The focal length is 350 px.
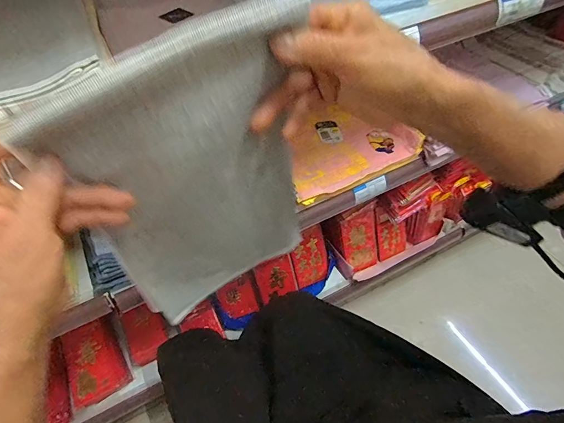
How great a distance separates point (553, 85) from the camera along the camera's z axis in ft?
3.086

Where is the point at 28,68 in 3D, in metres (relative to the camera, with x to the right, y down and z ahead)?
(-0.250, -0.141, 0.319)

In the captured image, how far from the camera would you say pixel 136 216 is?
0.285 meters

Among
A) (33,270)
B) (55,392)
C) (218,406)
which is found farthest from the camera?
(55,392)

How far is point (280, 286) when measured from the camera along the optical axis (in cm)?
83.6

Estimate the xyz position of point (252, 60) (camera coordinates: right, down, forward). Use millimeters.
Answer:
(-20, -100, 229)

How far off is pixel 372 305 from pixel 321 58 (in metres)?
0.970

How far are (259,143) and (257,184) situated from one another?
0.176 feet

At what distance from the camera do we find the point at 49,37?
35.8cm

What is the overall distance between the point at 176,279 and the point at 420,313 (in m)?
0.901

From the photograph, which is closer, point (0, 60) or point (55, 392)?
point (0, 60)

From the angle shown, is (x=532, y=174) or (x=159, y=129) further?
(x=532, y=174)

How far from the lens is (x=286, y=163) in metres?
0.345

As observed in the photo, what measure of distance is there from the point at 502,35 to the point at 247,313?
105.2cm

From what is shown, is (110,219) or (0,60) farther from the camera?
(0,60)

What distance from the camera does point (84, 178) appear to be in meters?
0.237

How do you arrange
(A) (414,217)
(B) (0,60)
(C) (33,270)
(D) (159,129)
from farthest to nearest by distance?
(A) (414,217)
(B) (0,60)
(D) (159,129)
(C) (33,270)

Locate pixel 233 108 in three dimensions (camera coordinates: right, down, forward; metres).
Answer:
(-0.035, -0.073, 0.244)

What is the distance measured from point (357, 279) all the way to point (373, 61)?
0.750m

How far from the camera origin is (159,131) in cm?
23.1

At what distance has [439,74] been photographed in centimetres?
23.7

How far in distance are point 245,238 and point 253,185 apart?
77mm

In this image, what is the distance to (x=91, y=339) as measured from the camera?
0.726 metres
